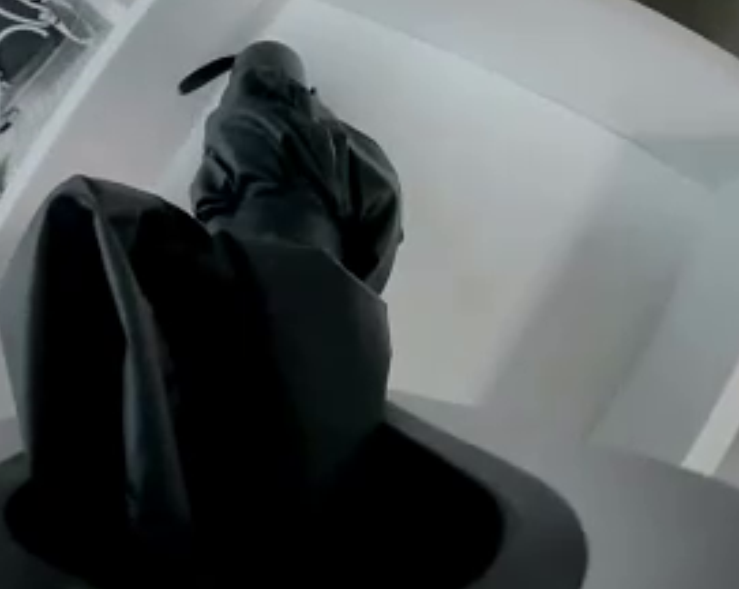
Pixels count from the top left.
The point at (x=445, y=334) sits 225 mm from the camera.
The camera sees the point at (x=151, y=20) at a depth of 182 mm.
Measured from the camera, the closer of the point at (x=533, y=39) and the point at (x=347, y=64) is the point at (x=533, y=39).
